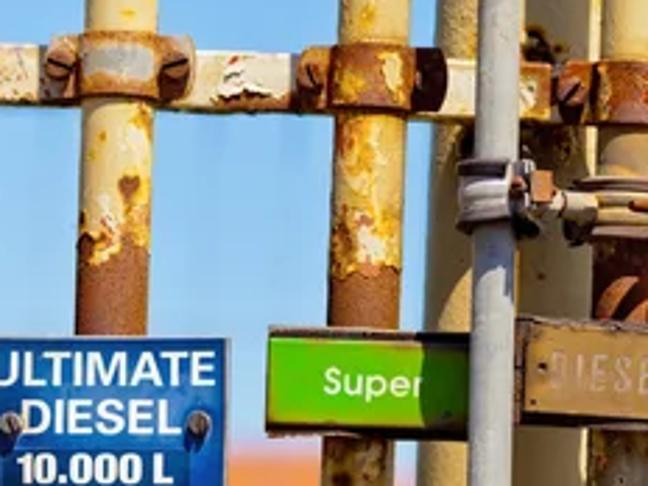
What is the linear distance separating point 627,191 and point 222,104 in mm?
545

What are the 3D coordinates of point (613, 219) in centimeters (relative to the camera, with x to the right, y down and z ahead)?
(36, -3, 373)

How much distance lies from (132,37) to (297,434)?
55 centimetres

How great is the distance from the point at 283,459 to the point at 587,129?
770cm

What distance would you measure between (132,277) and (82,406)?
18 cm

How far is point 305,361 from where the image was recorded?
12.2 feet

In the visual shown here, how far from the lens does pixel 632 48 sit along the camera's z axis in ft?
12.5

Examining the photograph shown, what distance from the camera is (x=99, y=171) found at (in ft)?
12.5

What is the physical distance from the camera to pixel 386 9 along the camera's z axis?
3.84 m

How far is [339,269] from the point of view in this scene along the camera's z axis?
3794 mm

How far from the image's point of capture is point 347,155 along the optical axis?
150 inches

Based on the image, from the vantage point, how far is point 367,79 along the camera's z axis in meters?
3.80

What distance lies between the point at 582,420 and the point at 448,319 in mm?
455

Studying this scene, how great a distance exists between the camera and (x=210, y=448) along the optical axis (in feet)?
12.2

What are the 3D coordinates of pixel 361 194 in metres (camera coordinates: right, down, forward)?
(0.05, -0.06, 3.80)

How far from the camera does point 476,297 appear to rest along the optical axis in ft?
11.8

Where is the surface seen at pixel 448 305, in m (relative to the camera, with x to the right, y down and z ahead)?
(0.17, 0.09, 4.11)

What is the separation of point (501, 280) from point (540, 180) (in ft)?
0.44
